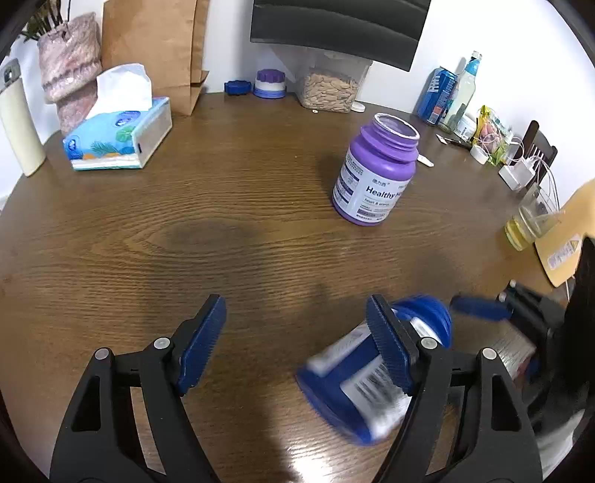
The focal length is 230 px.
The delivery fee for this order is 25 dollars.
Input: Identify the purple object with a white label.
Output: An open bottle
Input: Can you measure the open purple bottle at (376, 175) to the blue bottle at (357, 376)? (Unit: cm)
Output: It comes to 14.7 centimetres.
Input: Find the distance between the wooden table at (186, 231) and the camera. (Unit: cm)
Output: That's 18.3 centimetres.
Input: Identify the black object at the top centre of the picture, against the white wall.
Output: A monitor or screen
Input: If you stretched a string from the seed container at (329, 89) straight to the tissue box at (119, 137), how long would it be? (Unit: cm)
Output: Just about 32.6 centimetres.
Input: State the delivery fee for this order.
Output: The delivery fee is 25 dollars.
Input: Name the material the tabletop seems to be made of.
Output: Wood
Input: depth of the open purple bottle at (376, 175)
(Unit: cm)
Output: I'd say 17.3 centimetres.
